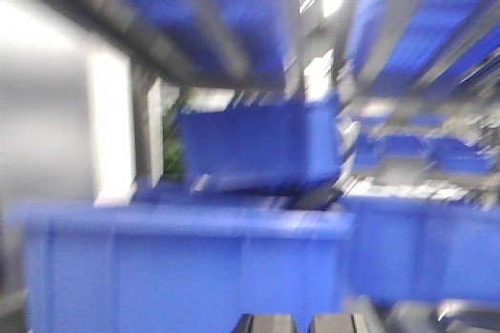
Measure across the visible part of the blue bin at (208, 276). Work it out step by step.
True size: about 32.8 cm
Edges: (26, 271), (343, 281)
Size in pixels = sqrt((343 - 26)^2 + (281 - 271)^2) = 317 px
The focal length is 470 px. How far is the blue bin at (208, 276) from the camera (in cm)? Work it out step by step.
Depth = focal length * true size / size in pixels = 470 * 32.8 / 317 = 48.6 cm
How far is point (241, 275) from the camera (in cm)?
48.2
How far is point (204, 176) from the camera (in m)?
0.930
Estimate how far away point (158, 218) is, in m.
0.479
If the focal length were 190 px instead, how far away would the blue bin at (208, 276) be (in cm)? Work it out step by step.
Depth = focal length * true size / size in pixels = 190 * 32.8 / 317 = 19.7 cm
